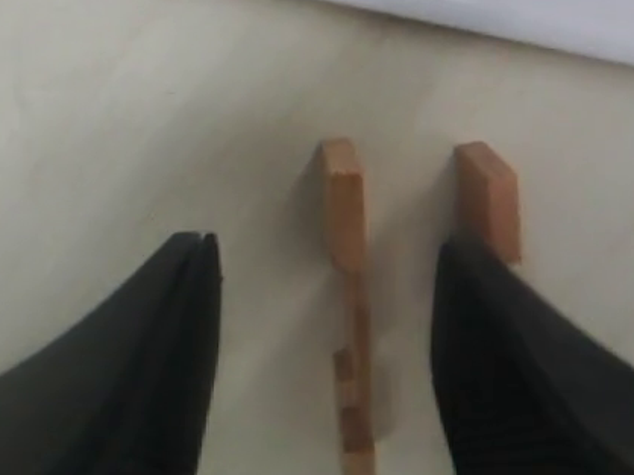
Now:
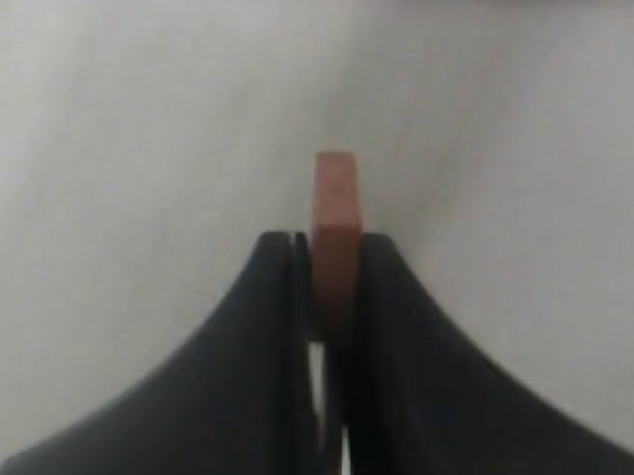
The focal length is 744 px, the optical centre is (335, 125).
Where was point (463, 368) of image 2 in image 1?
on the gripper
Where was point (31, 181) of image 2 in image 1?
[43, 169]
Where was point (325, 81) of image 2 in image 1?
[335, 114]
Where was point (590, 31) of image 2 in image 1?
[557, 105]
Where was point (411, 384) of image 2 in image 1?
on the gripper
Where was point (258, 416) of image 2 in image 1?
on the gripper
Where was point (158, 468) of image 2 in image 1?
on the gripper
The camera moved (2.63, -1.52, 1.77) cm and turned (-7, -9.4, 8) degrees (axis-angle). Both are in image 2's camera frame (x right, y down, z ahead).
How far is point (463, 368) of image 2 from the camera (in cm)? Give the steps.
In image 1: it moves with the camera, so can't triangulate
Estimated depth ≈ 7.7 cm
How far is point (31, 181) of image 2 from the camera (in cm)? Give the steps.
In image 1: (43, 169)
Lens distortion: small
Without the rotation = (43, 169) rotated by (7, 9.4, -8) degrees = (179, 108)
Shift in x = 179 - 31 = 148 px
Pixels from centre = 179 - 335 = -156 px
Depth = (focal length * move right - pixels from centre * move ahead) / shift = (744 * 2.63 - (-156) * 1.77) / 148 = (1956.72 - (-276.12)) / 148 = 2232.84 / 148 = 15.1 cm
